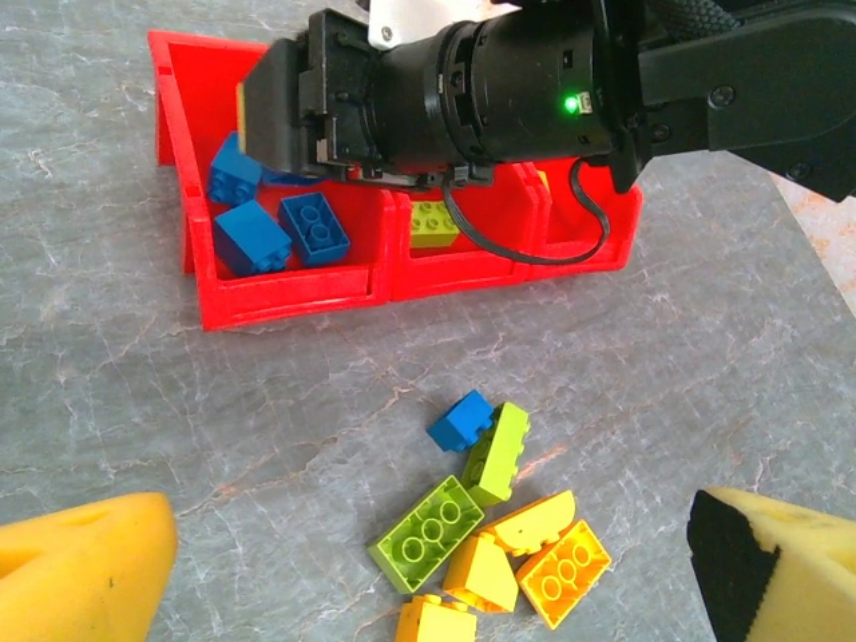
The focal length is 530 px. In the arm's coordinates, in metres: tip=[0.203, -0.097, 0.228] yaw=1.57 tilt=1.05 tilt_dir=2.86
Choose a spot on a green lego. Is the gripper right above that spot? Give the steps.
Green lego: at (432, 226)
Going straight down, the gripper lands at: (247, 591)
Error right in the image ≈ 0.095 m
Error up in the image ≈ 0.253 m
Image right, in the arm's axes = (cos(yaw), sin(yaw)) = (cos(1.57), sin(1.57)) = (0.001, 1.000)
Image up, in the arm's axes = (-sin(yaw), cos(yaw)) = (-1.000, 0.001)
Move = error right × image right + error up × image up = 0.095 × (0.001, 1.000) + 0.253 × (-1.000, 0.001) = (-0.253, 0.095) m
Goal = tip + move = (0.203, -0.097) + (-0.253, 0.095) = (-0.050, -0.002) m
Distance to move = √((-0.253)² + 0.095²) = 0.270 m
Lined up (within 0.02 m)? 0.270 ≥ 0.02, so no
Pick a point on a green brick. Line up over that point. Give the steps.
Green brick: at (417, 545)
Going straight down, the gripper lands at: (247, 591)
Error right in the image ≈ 0.086 m
Error up in the image ≈ 0.024 m
Image right, in the arm's axes = (cos(yaw), sin(yaw)) = (cos(1.57), sin(1.57)) = (0.001, 1.000)
Image up, in the arm's axes = (-sin(yaw), cos(yaw)) = (-1.000, 0.001)
Move = error right × image right + error up × image up = 0.086 × (0.001, 1.000) + 0.024 × (-1.000, 0.001) = (-0.024, 0.086) m
Goal = tip + move = (0.203, -0.097) + (-0.024, 0.086) = (0.179, -0.011) m
Distance to move = √((-0.024)² + 0.086²) = 0.089 m
Lined up before moving (within 0.02 m)? 0.089 ≥ 0.02, so no
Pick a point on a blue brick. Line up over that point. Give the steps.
Blue brick: at (250, 244)
Going straight down, the gripper lands at: (247, 591)
Error right in the image ≈ -0.033 m
Error up in the image ≈ 0.189 m
Image right, in the arm's axes = (cos(yaw), sin(yaw)) = (cos(1.57), sin(1.57)) = (0.001, 1.000)
Image up, in the arm's axes = (-sin(yaw), cos(yaw)) = (-1.000, 0.001)
Move = error right × image right + error up × image up = -0.033 × (0.001, 1.000) + 0.189 × (-1.000, 0.001) = (-0.189, -0.033) m
Goal = tip + move = (0.203, -0.097) + (-0.189, -0.033) = (0.014, -0.130) m
Distance to move = √((-0.189)² + (-0.033)²) = 0.192 m
Lined up before moving (within 0.02 m)? 0.192 ≥ 0.02, so no
